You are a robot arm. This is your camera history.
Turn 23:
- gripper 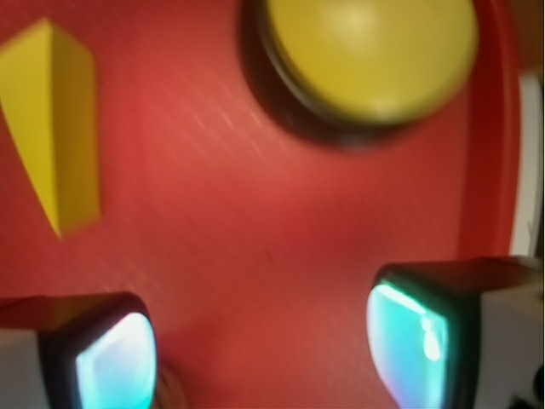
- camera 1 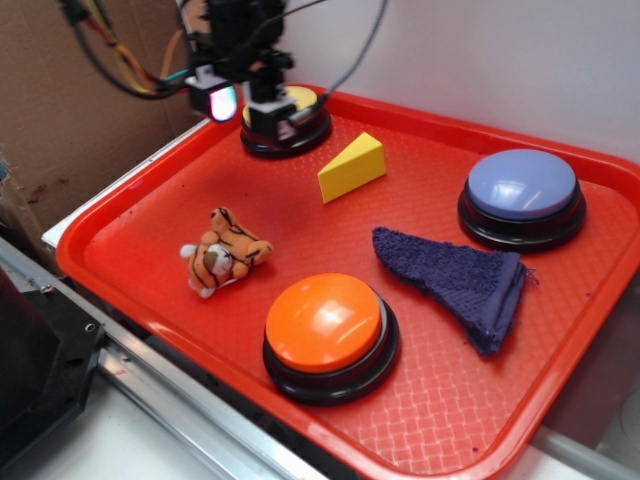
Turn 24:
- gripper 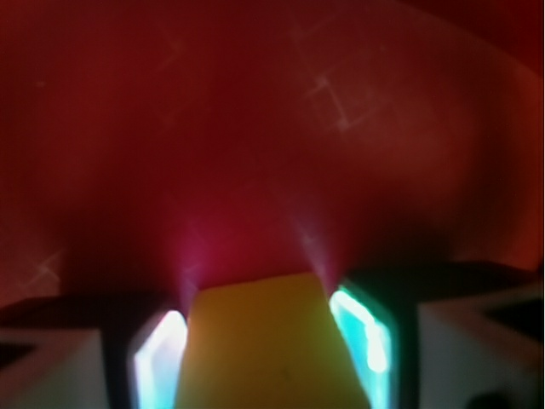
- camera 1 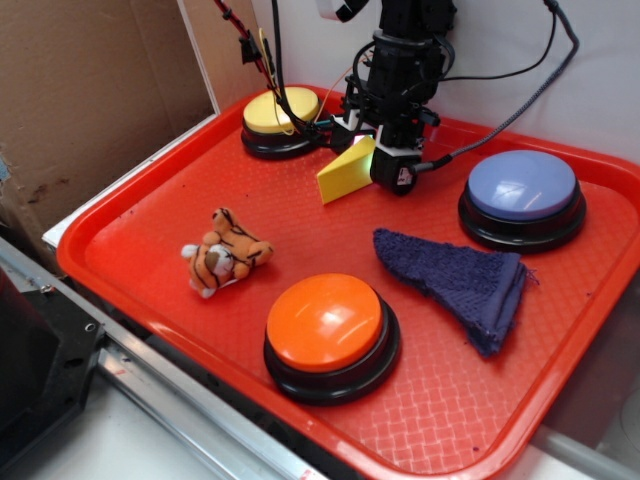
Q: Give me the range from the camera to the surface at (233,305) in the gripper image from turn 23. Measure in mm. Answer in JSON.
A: {"value_mm": 125}
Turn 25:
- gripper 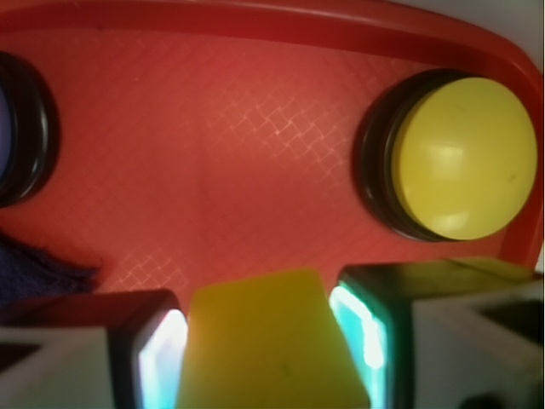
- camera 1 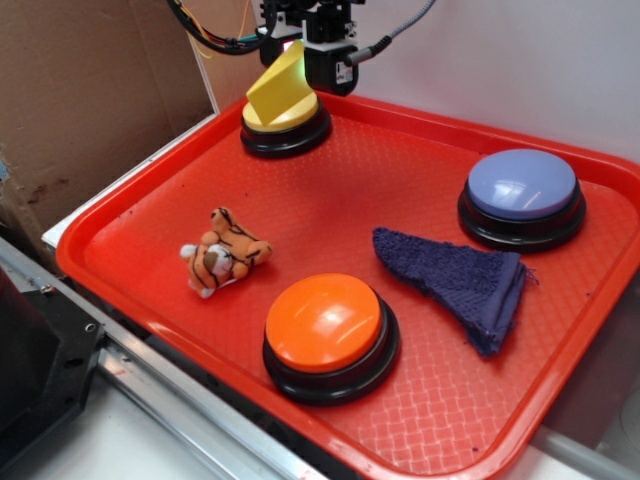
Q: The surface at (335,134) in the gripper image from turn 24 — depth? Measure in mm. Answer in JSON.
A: {"value_mm": 55}
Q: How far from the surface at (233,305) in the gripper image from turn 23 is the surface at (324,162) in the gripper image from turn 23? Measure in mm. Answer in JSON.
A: {"value_mm": 74}
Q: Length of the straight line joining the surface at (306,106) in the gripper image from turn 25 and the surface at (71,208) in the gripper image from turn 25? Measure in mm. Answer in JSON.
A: {"value_mm": 135}
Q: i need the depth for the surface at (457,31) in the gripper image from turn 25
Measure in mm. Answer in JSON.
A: {"value_mm": 114}
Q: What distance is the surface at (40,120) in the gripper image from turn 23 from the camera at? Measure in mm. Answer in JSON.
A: {"value_mm": 86}
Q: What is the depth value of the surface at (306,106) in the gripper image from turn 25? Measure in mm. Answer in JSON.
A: {"value_mm": 139}
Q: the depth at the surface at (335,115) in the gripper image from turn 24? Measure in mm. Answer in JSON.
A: {"value_mm": 54}
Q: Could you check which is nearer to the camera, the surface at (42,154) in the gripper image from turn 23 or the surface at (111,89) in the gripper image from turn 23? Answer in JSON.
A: {"value": "surface at (42,154) in the gripper image from turn 23"}
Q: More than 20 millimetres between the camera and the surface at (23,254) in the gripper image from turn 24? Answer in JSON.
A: {"value": true}
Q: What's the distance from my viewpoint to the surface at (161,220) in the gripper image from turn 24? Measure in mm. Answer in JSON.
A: {"value_mm": 57}
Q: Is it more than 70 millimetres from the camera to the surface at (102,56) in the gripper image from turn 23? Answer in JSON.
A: {"value": true}
